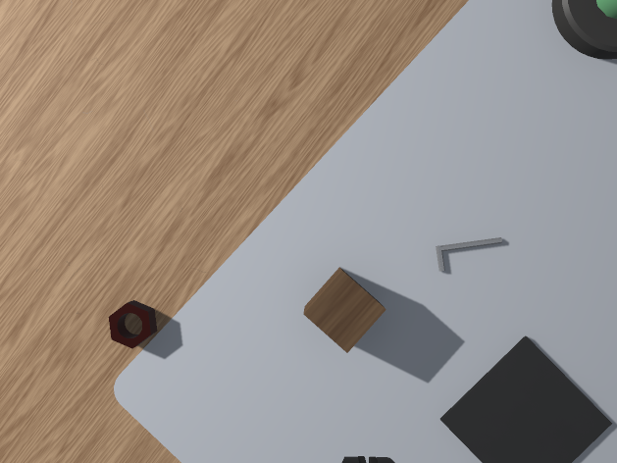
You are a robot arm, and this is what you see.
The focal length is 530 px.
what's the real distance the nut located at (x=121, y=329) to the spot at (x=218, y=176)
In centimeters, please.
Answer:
Roughly 14.7 cm.
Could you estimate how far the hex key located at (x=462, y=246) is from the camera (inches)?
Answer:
Roughly 16.9 in.
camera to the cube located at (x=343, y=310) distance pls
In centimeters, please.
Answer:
Roughly 39.1 cm.
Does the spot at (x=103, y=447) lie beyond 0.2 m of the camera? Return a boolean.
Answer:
True
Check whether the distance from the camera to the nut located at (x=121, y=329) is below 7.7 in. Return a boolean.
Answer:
False
